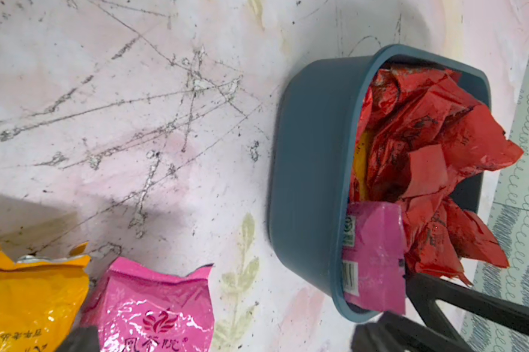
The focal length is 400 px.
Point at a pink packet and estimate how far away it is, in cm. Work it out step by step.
Pixel: (375, 237)
Endpoints: (342, 257), (404, 258)
Span in the image = √((404 − 342)² + (258 − 257)²) = 62 px
True span ≈ 3.3 cm
Distance from the camera = focal length × true span ÷ span in the image = 400 × 3.3 ÷ 62 = 21.3 cm
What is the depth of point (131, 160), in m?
0.21
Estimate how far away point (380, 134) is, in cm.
28.4
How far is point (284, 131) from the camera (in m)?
0.27
